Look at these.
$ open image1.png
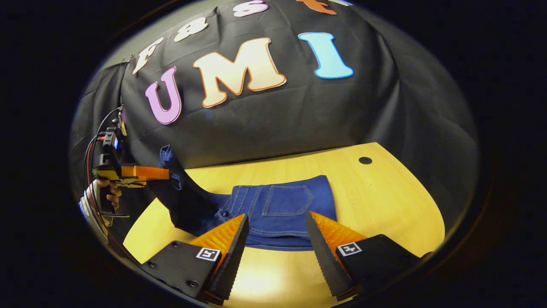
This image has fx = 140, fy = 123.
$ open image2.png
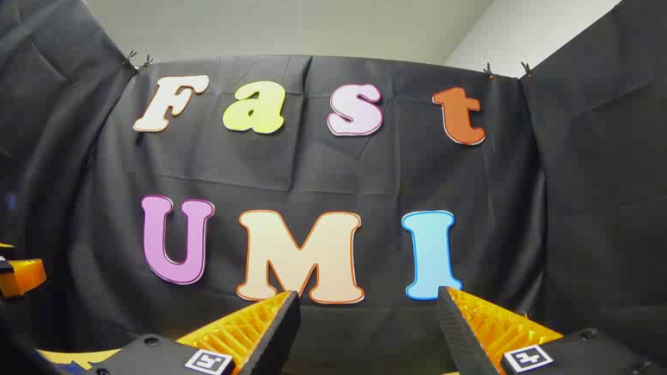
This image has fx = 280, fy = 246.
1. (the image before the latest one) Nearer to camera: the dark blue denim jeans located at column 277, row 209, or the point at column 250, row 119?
dark blue denim jeans located at column 277, row 209
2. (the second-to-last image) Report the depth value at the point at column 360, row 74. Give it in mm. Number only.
390
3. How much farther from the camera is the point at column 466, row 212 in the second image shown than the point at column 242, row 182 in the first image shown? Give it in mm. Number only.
233
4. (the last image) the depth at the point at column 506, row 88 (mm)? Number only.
953
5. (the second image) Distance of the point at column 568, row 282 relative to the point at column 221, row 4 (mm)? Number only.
2941
